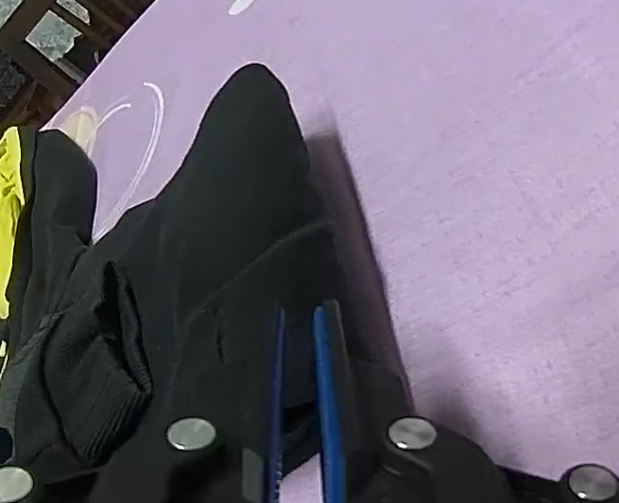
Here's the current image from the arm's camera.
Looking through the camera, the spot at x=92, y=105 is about 0.481 m away.
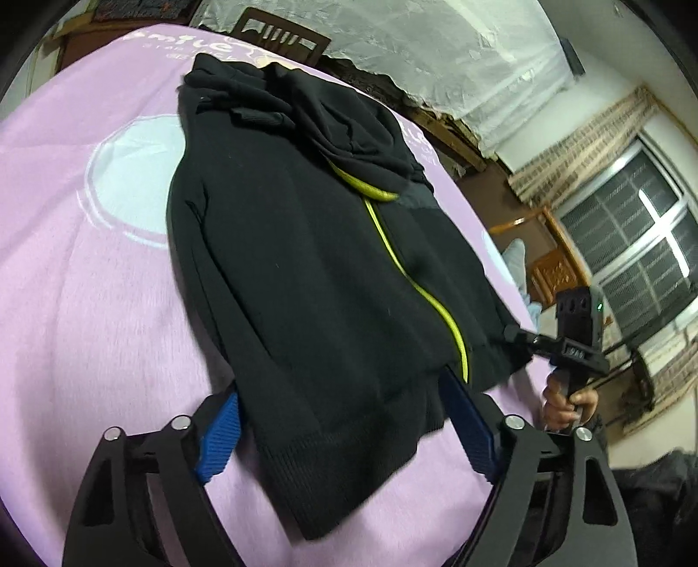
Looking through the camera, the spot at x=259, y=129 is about 0.210 m away.
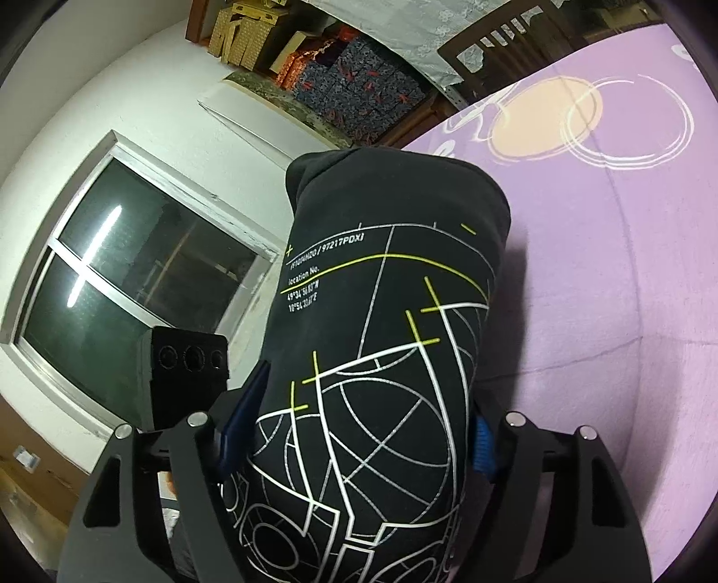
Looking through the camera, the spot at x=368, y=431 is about 0.070 m away.
